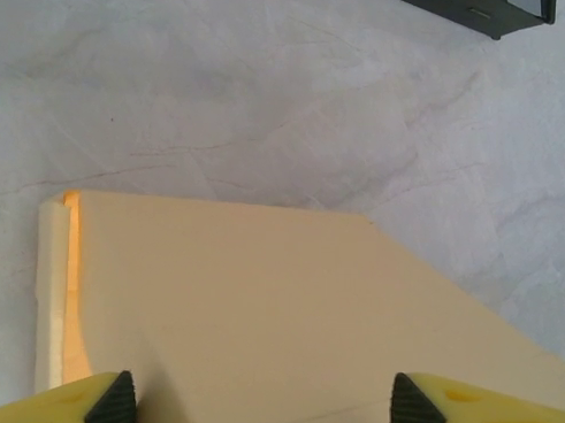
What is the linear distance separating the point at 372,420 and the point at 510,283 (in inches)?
13.19

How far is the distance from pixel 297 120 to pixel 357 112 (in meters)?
0.047

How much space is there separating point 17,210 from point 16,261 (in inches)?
0.81

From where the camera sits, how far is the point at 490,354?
6.61 inches

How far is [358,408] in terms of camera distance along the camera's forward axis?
11.0 centimetres

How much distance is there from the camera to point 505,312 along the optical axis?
0.394 meters

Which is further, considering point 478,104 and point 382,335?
point 478,104

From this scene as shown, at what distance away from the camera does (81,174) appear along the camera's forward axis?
190 mm

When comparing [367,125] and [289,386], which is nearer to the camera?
[289,386]

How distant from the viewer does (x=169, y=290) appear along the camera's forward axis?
0.414 ft

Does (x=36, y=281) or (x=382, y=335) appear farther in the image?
(x=36, y=281)

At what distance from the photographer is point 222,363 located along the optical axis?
104 mm

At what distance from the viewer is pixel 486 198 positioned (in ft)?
1.215

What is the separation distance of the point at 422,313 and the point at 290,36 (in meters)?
0.166

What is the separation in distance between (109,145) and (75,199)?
0.041 m

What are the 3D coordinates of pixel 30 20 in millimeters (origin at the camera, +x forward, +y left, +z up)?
(178, 102, 77)

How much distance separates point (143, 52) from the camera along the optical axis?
0.673ft

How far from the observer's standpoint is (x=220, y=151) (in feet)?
0.754

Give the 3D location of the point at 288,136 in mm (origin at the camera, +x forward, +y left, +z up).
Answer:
(254, -3, 42)

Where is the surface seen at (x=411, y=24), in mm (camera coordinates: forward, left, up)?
(312, -87, 126)

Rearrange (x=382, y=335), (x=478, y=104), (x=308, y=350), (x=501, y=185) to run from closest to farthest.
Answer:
(x=308, y=350) → (x=382, y=335) → (x=478, y=104) → (x=501, y=185)

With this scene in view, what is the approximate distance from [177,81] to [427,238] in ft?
0.682

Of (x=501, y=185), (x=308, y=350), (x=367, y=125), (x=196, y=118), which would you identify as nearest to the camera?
(x=308, y=350)
